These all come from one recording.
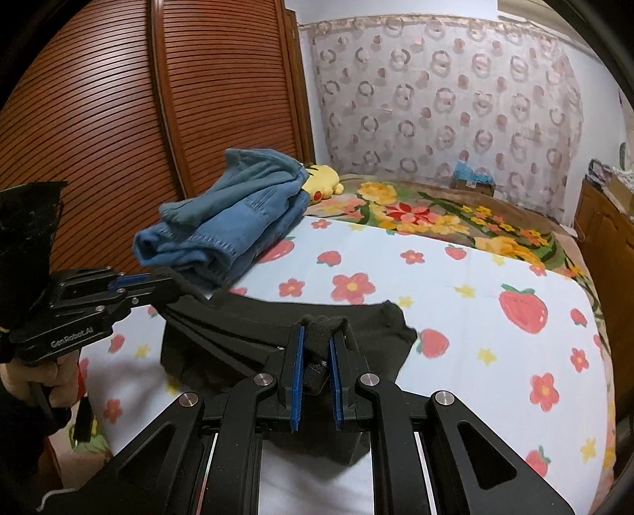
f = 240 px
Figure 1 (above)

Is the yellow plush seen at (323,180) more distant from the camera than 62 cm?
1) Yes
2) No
1
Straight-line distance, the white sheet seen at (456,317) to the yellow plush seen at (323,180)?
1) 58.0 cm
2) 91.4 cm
2
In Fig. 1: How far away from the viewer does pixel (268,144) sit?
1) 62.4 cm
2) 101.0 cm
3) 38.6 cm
2
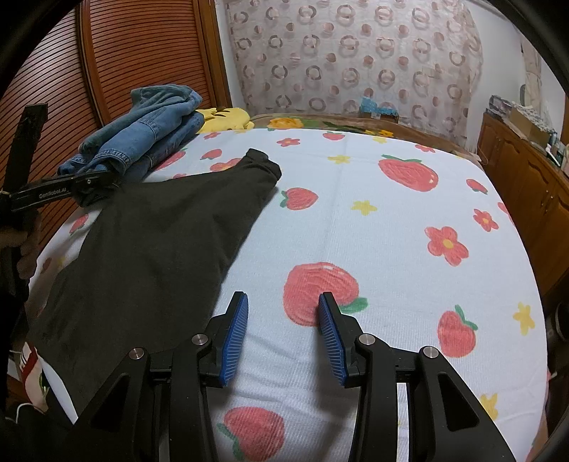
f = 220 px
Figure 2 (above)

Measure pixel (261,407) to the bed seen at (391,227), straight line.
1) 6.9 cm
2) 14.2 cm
2
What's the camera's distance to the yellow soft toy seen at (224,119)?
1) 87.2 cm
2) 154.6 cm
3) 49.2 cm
1
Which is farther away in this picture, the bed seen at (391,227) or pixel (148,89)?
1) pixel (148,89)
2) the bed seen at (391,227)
1
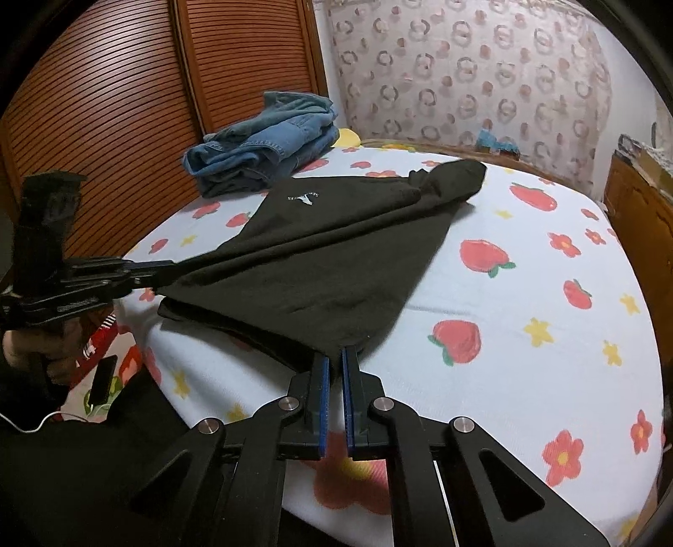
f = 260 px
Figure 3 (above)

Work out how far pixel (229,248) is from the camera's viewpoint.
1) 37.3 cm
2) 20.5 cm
2
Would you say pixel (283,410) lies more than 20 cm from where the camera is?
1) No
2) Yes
1
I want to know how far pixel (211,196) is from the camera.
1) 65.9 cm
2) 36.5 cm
2
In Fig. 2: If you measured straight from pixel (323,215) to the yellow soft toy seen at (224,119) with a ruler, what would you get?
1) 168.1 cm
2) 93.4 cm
2
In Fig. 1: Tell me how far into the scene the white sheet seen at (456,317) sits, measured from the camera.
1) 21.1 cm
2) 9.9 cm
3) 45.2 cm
1
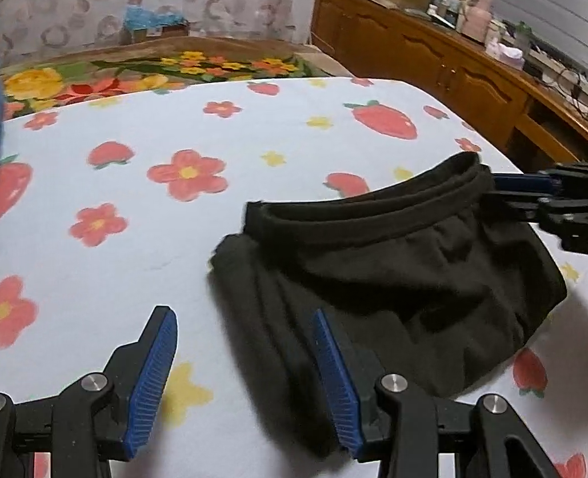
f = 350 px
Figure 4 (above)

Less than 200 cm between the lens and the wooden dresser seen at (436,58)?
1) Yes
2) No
1
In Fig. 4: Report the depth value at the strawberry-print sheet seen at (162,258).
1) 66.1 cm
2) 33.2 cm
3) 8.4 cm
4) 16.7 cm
4
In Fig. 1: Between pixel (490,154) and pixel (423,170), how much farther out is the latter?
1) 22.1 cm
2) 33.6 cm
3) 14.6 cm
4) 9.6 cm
2
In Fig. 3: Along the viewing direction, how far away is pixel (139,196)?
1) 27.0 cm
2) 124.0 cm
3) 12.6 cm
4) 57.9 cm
4
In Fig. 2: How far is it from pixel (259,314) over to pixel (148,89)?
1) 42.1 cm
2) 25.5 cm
1
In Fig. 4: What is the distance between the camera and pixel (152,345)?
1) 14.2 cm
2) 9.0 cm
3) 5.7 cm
2
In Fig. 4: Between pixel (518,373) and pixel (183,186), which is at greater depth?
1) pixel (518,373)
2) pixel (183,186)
2
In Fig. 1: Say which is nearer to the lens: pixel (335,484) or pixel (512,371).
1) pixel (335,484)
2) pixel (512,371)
1
